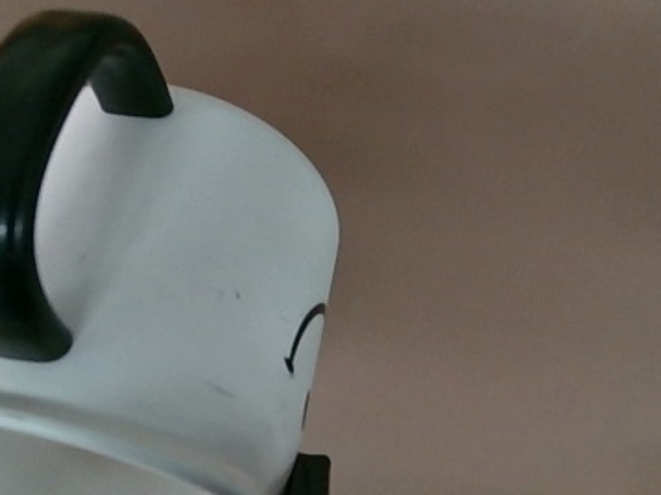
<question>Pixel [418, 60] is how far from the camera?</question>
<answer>44.0 cm</answer>
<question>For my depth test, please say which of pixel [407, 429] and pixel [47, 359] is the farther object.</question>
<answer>Pixel [407, 429]</answer>
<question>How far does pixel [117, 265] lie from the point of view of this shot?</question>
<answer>12.8 cm</answer>
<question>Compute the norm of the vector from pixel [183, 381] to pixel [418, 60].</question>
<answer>35.2 cm</answer>
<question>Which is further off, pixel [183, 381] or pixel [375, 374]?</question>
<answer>Pixel [375, 374]</answer>
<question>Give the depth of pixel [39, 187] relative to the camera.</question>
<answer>9.9 cm</answer>
